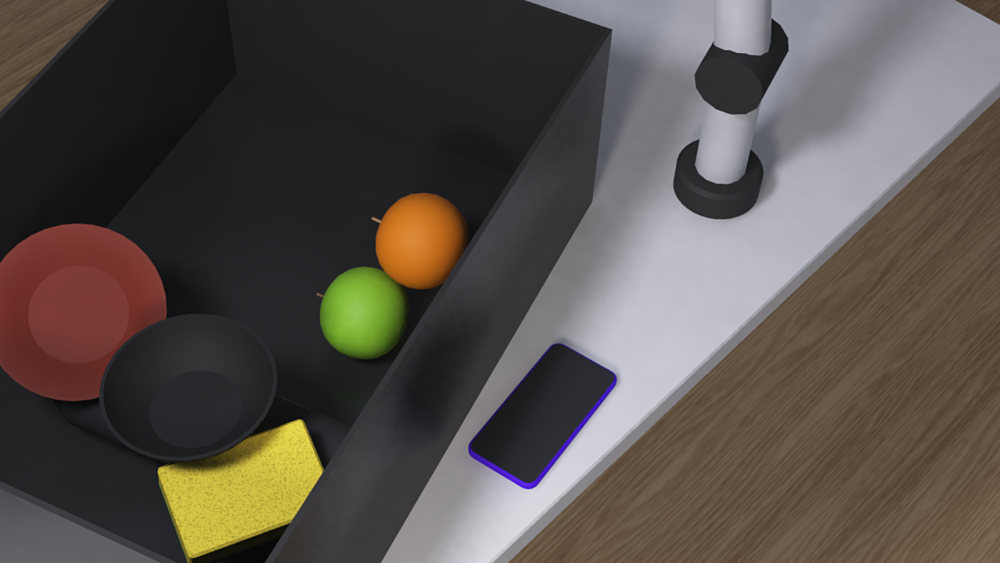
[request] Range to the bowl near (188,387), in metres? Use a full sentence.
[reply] As far as I can tell, the bowl near (188,387) is 1.18 m from the camera.
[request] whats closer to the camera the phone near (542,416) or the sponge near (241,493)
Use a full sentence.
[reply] Comparing the phone near (542,416) with the sponge near (241,493), the nearer to the camera is the sponge.
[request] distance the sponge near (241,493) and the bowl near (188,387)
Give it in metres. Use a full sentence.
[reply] As the crow flies, the sponge near (241,493) to the bowl near (188,387) is 0.10 m.
